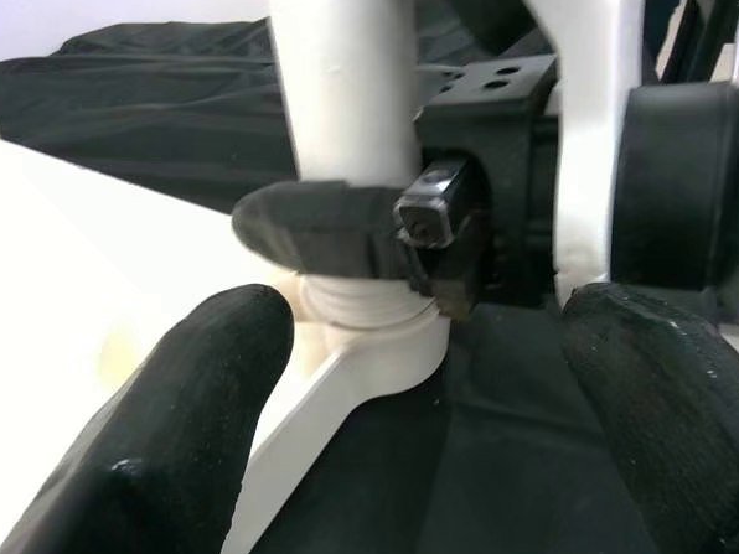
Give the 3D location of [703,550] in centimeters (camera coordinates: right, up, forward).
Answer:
(4.1, -3.3, 6.0)

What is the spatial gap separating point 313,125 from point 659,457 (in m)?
0.11

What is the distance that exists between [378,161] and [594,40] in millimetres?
64

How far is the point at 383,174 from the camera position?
0.451ft

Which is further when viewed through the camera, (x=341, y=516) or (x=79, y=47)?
(x=79, y=47)

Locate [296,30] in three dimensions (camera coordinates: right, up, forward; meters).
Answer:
(-0.019, 0.063, 0.129)

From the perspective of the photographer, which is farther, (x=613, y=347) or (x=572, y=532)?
(x=572, y=532)

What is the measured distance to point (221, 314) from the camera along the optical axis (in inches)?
3.28

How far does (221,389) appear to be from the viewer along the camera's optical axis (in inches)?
2.75

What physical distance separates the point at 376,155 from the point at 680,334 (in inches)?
3.49

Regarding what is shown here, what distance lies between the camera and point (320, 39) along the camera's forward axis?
0.418ft

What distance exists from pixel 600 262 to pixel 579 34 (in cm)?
4.3

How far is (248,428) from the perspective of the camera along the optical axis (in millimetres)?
77

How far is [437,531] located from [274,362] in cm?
10.3

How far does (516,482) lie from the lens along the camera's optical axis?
0.545 feet

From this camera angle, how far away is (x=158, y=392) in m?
0.06

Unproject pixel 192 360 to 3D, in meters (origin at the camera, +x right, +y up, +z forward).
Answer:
(-0.024, -0.012, 0.071)

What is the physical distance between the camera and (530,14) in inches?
3.54

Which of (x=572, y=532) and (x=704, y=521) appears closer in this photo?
(x=704, y=521)

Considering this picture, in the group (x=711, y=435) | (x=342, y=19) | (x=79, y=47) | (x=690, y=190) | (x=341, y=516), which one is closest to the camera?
(x=711, y=435)

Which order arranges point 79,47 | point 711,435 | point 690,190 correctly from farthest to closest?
point 79,47 > point 690,190 > point 711,435

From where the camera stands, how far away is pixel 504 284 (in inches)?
4.62
